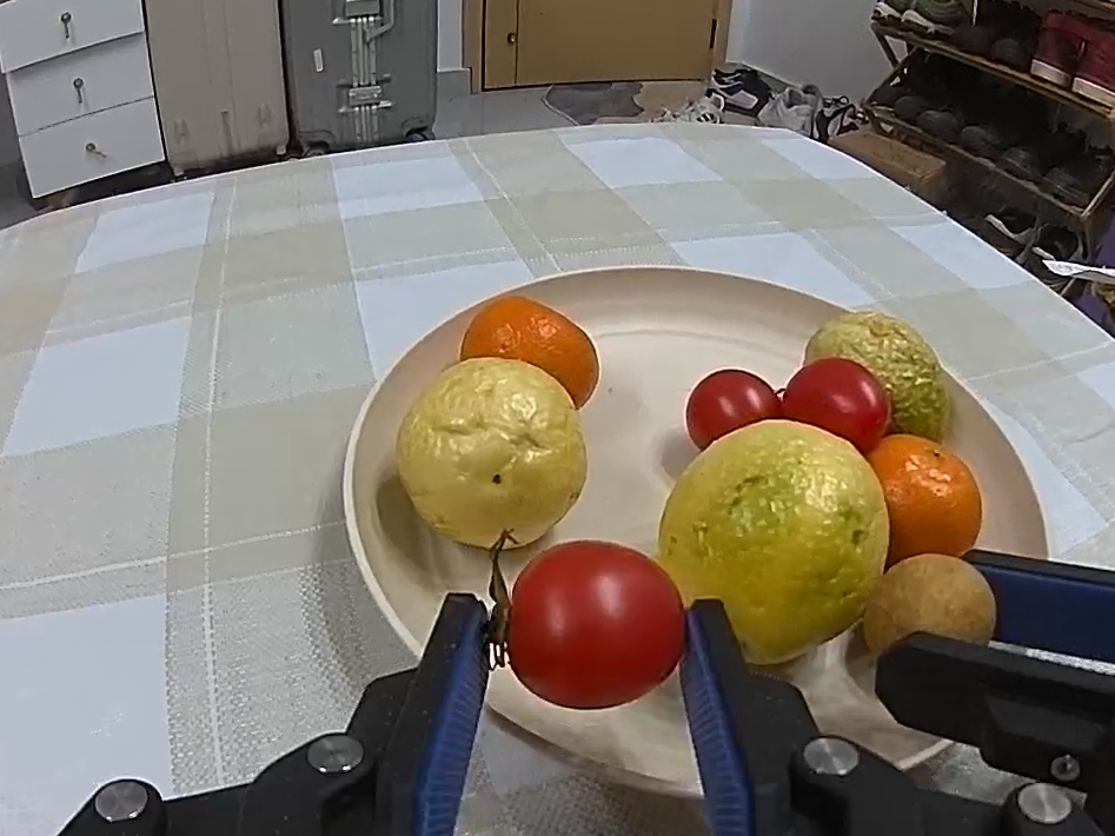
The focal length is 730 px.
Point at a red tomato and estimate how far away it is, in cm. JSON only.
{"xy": [597, 624], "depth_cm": 10.6}
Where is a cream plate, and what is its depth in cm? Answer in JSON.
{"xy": [662, 292], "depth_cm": 26.4}
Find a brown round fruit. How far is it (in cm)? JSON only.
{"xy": [929, 604], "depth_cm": 11.8}
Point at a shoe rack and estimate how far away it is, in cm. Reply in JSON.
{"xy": [1015, 10], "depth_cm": 116.2}
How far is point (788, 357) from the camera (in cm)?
25.7
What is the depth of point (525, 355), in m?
0.20
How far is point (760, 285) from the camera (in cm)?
26.0
